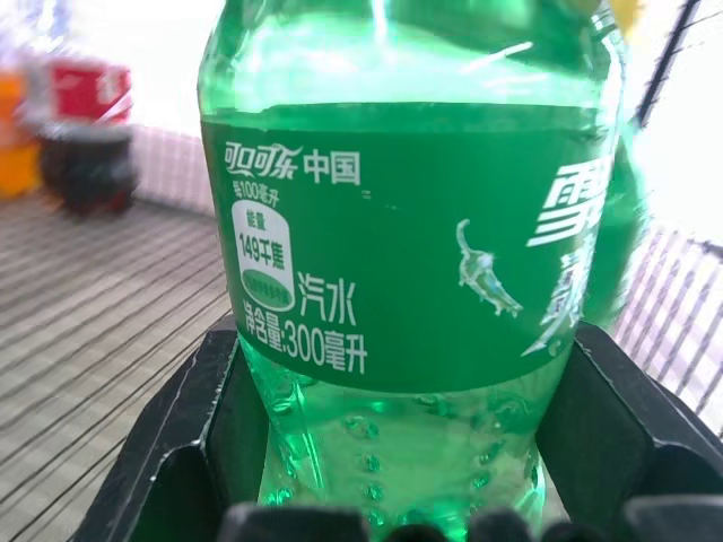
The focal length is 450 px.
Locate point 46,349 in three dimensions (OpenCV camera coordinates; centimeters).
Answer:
(-19.0, 4.9, 27.1)

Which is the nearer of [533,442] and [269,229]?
[269,229]

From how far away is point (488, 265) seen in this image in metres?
0.055

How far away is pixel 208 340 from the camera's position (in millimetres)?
74

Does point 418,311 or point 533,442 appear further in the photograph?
point 533,442

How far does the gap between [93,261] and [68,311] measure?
7.5 cm

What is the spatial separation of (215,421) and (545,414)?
0.056 m

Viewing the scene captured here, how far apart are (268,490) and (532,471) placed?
1.88 inches

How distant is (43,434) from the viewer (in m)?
0.213

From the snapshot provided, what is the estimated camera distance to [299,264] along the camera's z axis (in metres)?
0.056

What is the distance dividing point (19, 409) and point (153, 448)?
0.228m

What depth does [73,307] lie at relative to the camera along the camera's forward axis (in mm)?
313

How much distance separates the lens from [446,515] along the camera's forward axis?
2.96 inches

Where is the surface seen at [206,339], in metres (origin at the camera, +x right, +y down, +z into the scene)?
(-0.025, 0.012, 0.074)

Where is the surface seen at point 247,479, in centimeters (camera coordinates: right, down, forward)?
(-1.7, 3.3, 7.0)

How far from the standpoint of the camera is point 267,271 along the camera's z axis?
0.059 m

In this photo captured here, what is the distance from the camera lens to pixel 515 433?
7.0cm

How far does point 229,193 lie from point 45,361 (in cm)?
26.9

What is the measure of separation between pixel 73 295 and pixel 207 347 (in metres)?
0.312

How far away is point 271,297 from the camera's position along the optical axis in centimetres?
6.0
